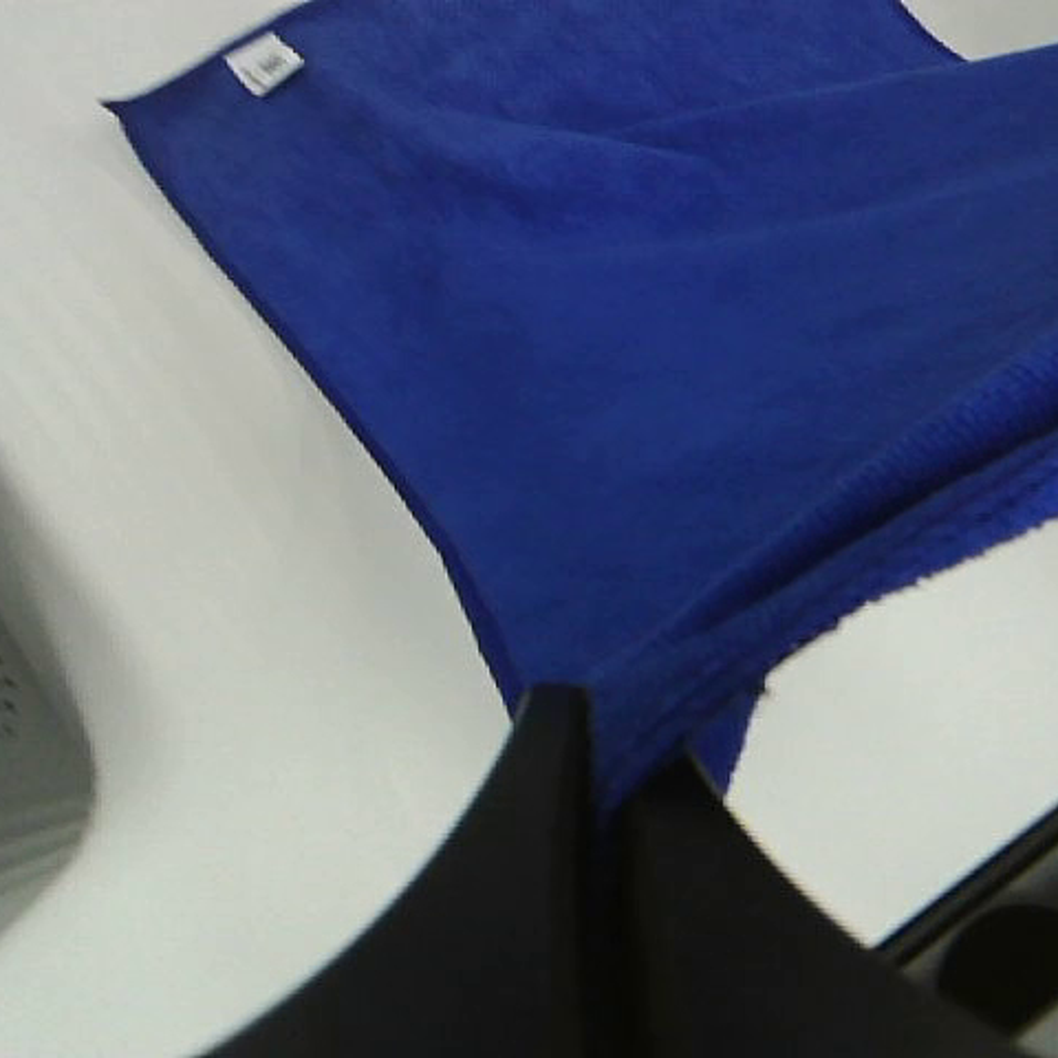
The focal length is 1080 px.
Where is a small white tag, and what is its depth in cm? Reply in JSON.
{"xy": [267, 71], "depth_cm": 48.9}
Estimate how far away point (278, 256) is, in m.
0.470
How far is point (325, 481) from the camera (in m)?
0.458
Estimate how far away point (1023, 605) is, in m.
0.441
